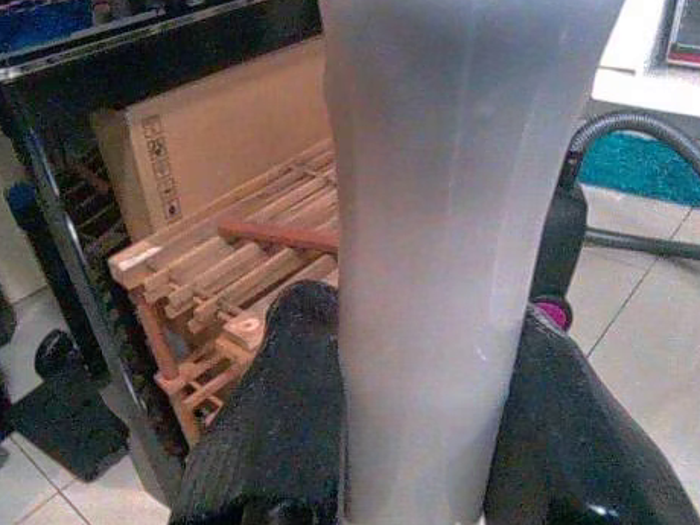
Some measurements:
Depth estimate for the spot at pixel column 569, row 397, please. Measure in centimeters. 6 centimetres.
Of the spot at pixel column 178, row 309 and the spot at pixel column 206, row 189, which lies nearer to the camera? The spot at pixel column 178, row 309.
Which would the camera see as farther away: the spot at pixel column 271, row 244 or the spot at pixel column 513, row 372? The spot at pixel column 271, row 244.
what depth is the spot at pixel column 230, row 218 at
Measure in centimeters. 77 centimetres.
